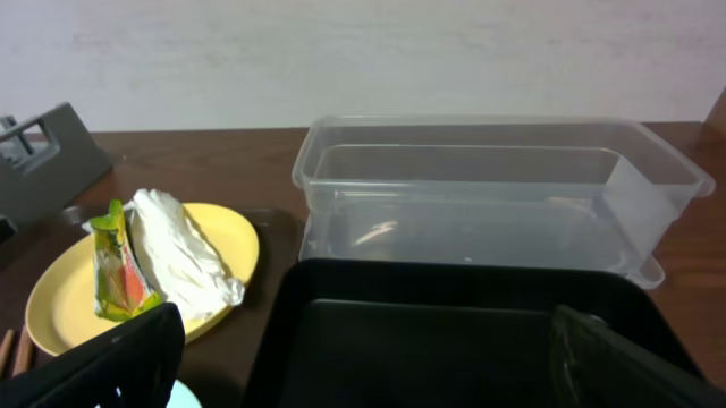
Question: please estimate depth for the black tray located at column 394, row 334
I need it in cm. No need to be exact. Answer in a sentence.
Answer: The estimated depth of the black tray located at column 394, row 334 from the camera is 29 centimetres.

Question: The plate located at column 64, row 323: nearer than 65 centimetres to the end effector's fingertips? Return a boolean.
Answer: True

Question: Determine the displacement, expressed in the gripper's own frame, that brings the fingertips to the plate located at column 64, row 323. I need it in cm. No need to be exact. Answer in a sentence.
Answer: The fingertips will meet the plate located at column 64, row 323 after a gripper-frame move of 24 centimetres left, 14 centimetres down and 16 centimetres forward.

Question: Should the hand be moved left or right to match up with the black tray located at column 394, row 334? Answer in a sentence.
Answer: The lateral correction needed for the black tray located at column 394, row 334 is to the right.

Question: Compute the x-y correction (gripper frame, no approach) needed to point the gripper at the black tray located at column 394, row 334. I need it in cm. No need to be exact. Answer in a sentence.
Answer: The in-plane displacement from the gripper axis to the black tray located at column 394, row 334 amounts to 3 centimetres right and 14 centimetres down.

